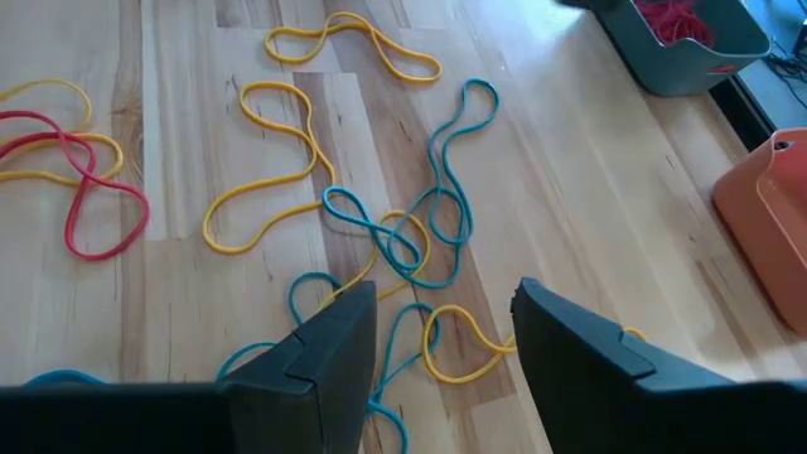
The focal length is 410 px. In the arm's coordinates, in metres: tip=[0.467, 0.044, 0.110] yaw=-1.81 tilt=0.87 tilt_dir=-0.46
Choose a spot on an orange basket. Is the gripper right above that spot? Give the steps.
Orange basket: at (747, 184)
Where the gripper would land: (377, 363)
Gap right in the image: about 0.270 m
Gap up in the image: about 0.134 m
Image right, in the arm's axes = (cos(yaw), sin(yaw)) = (cos(-1.81), sin(-1.81)) = (-0.237, -0.972)
Image up, in the arm's axes = (-sin(yaw), cos(yaw)) = (0.972, -0.237)
Move = gap right * image right + gap up * image up = 0.270 * (-0.237, -0.972) + 0.134 * (0.972, -0.237) = (0.066, -0.294) m
Target = tip + move = (0.467, 0.044) + (0.066, -0.294) = (0.533, -0.250) m
Length of the move = sqrt(0.066^2 + (-0.294)^2) = 0.301 m
Lined up (within 0.02 m)? 0.301 >= 0.02, so no
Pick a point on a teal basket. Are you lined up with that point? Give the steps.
Teal basket: at (676, 69)
Where the gripper would land: (377, 363)
Gap right in the image: about 0.245 m
Gap up in the image: about 0.247 m
Image right, in the arm's axes = (cos(yaw), sin(yaw)) = (cos(-1.81), sin(-1.81)) = (-0.237, -0.972)
Image up, in the arm's axes = (-sin(yaw), cos(yaw)) = (0.972, -0.237)
Move = gap right * image right + gap up * image up = 0.245 * (-0.237, -0.972) + 0.247 * (0.972, -0.237) = (0.182, -0.297) m
Target = tip + move = (0.467, 0.044) + (0.182, -0.297) = (0.649, -0.253) m
Length of the move = sqrt(0.182^2 + (-0.297)^2) = 0.348 m
Lined up (within 0.02 m)? 0.348 >= 0.02, so no
